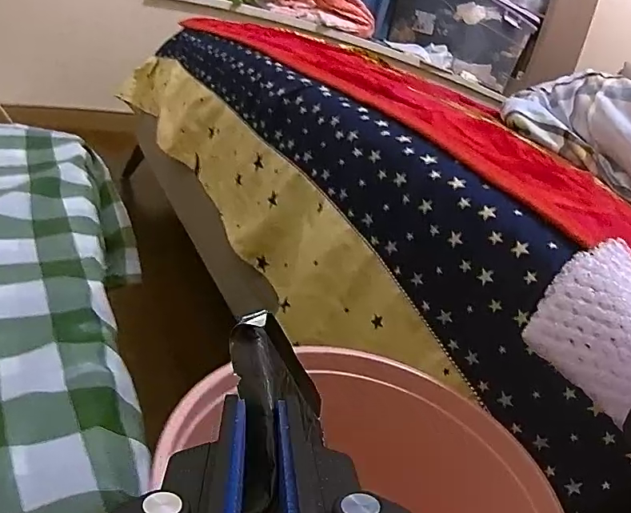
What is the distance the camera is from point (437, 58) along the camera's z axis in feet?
6.82

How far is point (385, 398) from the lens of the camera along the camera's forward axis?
338 mm

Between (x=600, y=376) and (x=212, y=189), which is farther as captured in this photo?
(x=212, y=189)

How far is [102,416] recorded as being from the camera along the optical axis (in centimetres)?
19.6

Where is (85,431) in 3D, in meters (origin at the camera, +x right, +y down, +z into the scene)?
(-0.096, 0.074, 0.183)

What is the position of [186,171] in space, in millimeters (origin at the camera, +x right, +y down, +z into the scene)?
(-218, -147, 818)

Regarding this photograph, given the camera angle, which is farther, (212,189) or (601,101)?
(601,101)

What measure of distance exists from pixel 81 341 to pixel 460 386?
0.26m

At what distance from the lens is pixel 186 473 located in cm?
8.2

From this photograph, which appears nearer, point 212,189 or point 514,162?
point 514,162

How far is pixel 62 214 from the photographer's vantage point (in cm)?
33.0

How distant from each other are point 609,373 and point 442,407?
18.7cm

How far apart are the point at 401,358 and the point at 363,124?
0.724ft

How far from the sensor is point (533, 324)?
0.18 m

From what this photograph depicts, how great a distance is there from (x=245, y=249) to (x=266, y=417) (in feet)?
1.60

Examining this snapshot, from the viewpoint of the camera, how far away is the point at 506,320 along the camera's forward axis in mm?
319

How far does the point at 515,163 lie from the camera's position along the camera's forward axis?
0.40 metres

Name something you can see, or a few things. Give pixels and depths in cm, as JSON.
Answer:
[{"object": "starred navy cover", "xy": [422, 182], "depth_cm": 39.1}, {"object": "pink bin", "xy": [422, 396], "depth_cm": 33.6}, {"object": "black crinkled wrapper", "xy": [262, 357], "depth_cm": 12.9}]
